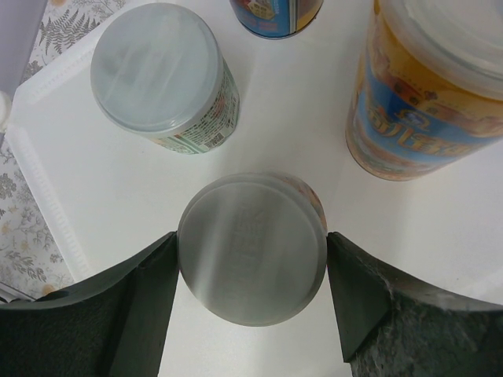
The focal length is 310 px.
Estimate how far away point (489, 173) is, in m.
0.177
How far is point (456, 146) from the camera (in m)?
0.103
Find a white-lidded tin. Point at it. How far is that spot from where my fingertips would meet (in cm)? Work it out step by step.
Where the fingertips would meet: pixel (252, 230), depth ≈ 14.9 cm
White-lidded tin: pixel (163, 82), depth ≈ 14.7 cm
Ahead = object depth − fingertip depth = 14.7 − 14.9 = -0.2 cm
Right of the fingertips ≈ -4.3 cm
Down from the fingertips ≈ -7.1 cm
Distance = √(ahead² + right² + down²) = √((-0.2)² + (-4.3)² + (-7.1)²) = 8.3 cm
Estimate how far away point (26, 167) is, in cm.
23.2
